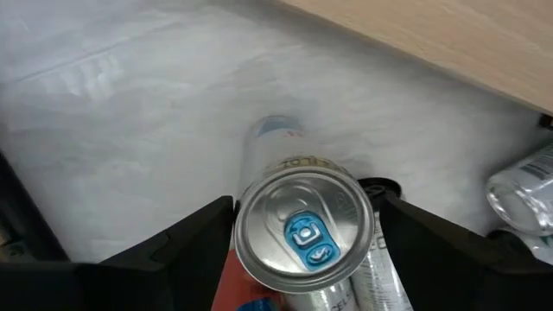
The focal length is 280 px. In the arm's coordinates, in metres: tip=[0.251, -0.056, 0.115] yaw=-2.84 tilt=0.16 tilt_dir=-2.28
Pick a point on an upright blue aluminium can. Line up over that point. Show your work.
Upright blue aluminium can: at (301, 229)
Spot straight below the gripper: (304, 207)
Error right in the picture ≈ -0.002 m
Error up in the picture ≈ -0.007 m
Picture right, in the arm's axes = (cos(yaw), sin(yaw)) = (cos(-2.84), sin(-2.84)) = (-0.955, -0.297)
Picture up, in the arm's axes = (-sin(yaw), cos(yaw)) = (0.297, -0.955)
Move = error right · picture right + error up · picture up = -0.002 · (-0.955, -0.297) + (-0.007) · (0.297, -0.955) = (0.000, 0.007) m
Goal = tip + move = (0.251, -0.056) + (0.000, 0.007) = (0.251, -0.049) m
Distance to move = √(0.000² + 0.007²) = 0.007 m
Lined up to begin with (within 0.02 m)? 0.007 < 0.02, so yes
